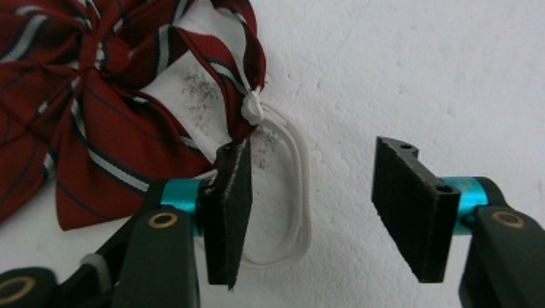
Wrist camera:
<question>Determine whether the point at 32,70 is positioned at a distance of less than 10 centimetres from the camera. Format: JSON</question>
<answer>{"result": false}</answer>
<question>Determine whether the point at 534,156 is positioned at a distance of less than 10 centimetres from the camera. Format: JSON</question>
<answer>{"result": false}</answer>
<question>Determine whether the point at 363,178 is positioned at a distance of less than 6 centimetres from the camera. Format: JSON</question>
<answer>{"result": false}</answer>
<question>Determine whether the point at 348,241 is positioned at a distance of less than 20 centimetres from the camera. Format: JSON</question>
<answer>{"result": true}</answer>
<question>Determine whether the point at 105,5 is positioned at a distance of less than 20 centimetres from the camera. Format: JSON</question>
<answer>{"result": true}</answer>
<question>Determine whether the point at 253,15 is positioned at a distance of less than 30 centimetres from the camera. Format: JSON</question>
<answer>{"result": true}</answer>
